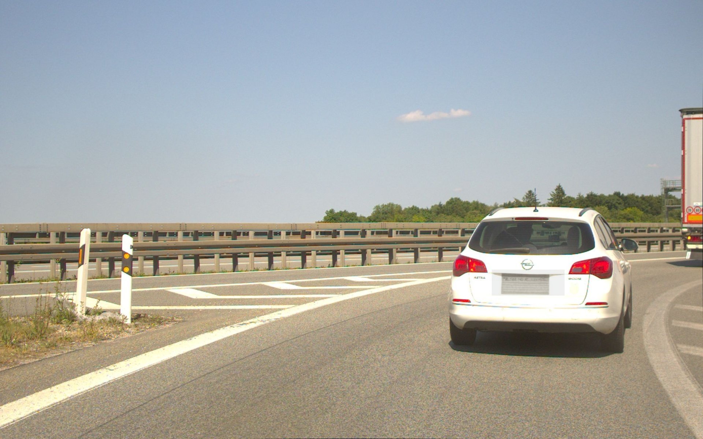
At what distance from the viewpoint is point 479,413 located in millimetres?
9056

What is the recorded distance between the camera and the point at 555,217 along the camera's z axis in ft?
39.9

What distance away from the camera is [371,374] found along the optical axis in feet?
36.5

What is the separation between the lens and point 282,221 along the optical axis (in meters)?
31.1

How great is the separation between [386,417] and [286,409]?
78cm

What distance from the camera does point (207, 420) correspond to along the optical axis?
8.70 m

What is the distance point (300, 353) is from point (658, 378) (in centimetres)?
345

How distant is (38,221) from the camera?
25.0m

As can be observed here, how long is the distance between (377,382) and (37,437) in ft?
12.0

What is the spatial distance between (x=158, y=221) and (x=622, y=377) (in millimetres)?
17763

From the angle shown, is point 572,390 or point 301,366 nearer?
point 572,390

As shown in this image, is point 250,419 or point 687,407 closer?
point 250,419

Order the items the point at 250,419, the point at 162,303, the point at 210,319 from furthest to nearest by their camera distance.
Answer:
the point at 162,303
the point at 210,319
the point at 250,419

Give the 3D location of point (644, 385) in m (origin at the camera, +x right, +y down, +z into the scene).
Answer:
(2.54, 1.46, 10.80)

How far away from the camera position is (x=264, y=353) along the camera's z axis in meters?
12.3

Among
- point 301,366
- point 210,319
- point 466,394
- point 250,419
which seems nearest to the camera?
point 250,419

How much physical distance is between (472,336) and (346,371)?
136cm

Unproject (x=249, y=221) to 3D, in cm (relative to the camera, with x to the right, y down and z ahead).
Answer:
(-238, 15, 3012)

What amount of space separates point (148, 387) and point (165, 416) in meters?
1.35

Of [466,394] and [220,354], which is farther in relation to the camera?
[220,354]

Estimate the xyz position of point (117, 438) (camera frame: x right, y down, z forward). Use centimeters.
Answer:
(-145, 139, 784)

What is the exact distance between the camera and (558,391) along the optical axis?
34.1 feet

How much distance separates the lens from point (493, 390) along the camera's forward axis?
404 inches
